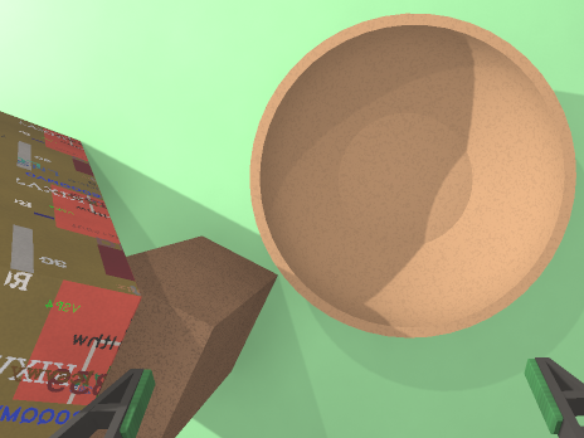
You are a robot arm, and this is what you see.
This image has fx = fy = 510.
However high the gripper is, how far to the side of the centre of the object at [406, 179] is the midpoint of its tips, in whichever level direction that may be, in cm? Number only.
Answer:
6
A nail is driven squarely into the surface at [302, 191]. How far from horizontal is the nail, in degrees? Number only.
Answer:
50
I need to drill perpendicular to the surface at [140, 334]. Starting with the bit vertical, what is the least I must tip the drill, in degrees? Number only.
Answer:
0
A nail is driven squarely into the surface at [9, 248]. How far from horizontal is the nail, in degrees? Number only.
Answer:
0
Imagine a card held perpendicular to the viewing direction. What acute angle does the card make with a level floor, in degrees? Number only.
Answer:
12
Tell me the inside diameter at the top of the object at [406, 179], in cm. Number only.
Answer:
14
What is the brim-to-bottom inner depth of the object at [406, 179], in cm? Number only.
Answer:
4
